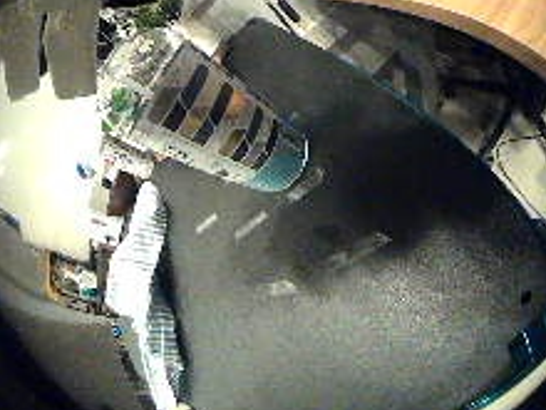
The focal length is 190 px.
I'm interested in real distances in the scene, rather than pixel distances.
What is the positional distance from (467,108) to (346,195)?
1.006 meters

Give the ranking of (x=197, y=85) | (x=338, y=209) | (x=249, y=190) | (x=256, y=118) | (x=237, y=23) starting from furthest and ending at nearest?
(x=237, y=23), (x=249, y=190), (x=338, y=209), (x=256, y=118), (x=197, y=85)

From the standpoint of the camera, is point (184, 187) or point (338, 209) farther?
point (184, 187)

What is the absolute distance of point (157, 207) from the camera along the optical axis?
0.342 m

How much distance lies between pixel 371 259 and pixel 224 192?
0.588ft

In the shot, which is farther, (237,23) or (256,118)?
(237,23)

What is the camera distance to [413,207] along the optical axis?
0.098m

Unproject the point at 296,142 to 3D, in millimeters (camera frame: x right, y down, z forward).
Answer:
(19, -49, 143)

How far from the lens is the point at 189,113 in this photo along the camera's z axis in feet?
0.269

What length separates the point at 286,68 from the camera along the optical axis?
207mm

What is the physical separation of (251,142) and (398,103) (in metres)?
0.115

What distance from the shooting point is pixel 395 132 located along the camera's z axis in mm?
108

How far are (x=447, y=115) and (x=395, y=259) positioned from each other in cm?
97.6

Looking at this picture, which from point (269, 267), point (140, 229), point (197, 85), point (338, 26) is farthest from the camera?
point (338, 26)

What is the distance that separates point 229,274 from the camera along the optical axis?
0.200 m

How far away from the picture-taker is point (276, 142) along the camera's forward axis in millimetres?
127

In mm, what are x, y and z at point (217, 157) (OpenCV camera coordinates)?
(-34, -27, 110)

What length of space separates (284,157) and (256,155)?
2.6cm

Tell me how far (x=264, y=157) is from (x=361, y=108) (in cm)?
9.2

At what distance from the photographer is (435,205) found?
3.50 inches

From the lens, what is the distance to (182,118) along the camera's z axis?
0.082m

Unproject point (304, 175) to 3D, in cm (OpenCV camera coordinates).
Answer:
(2.7, -2.5, 15.9)

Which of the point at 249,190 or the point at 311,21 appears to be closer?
the point at 249,190
